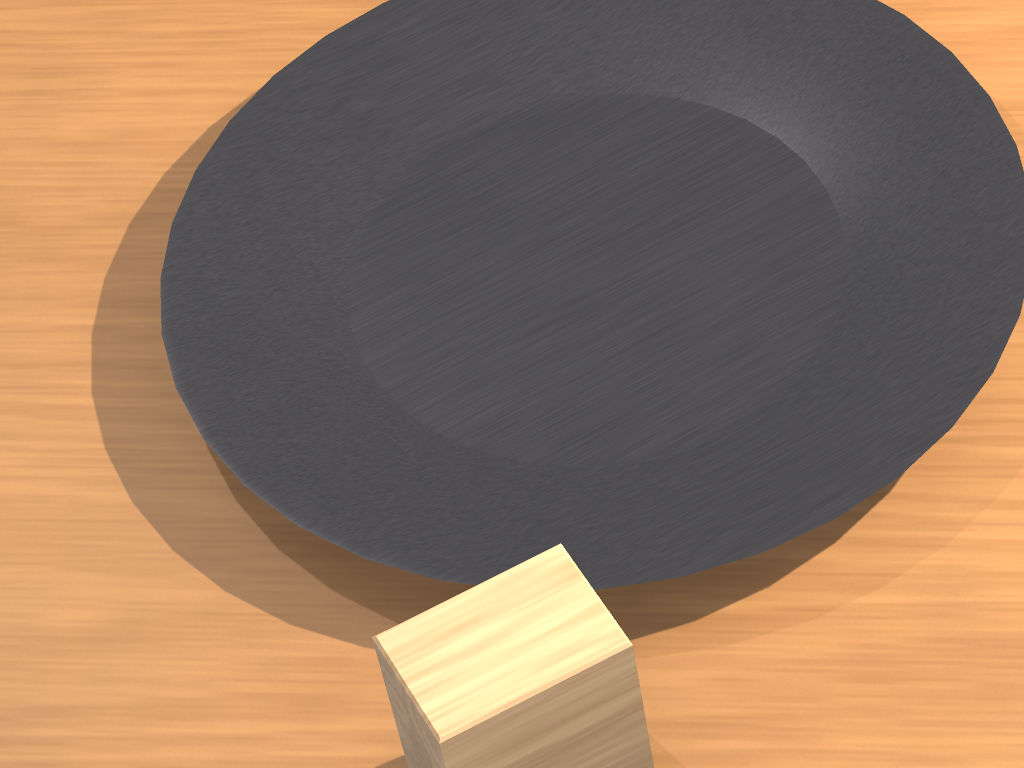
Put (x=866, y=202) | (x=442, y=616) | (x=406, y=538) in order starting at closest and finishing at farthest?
(x=442, y=616)
(x=406, y=538)
(x=866, y=202)

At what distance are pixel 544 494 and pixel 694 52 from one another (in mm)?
182

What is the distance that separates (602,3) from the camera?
3.404 ft

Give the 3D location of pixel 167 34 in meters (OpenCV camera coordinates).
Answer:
(-0.115, -0.117, 1.075)

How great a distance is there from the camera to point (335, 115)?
102.1 centimetres

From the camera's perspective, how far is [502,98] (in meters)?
1.02

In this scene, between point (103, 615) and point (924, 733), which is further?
point (103, 615)

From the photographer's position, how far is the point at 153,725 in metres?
0.89

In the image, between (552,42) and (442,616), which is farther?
(552,42)

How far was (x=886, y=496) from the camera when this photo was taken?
35.75 inches

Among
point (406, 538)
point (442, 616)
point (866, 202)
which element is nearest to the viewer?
point (442, 616)

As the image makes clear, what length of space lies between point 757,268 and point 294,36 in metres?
0.20

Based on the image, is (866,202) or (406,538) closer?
(406,538)

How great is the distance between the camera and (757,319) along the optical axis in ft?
3.12

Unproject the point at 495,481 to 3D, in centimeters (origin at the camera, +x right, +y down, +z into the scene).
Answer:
(-0.5, 2.8, 92.0)

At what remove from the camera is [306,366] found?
95.7cm

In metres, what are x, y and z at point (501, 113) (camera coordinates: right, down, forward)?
(-0.003, -0.086, 1.023)

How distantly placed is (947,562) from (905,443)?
0.04 meters

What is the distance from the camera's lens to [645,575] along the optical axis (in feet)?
2.88

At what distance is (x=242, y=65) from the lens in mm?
1060

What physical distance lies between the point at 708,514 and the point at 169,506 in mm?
162

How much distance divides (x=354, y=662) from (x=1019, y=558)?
187mm

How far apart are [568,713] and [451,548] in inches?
3.67
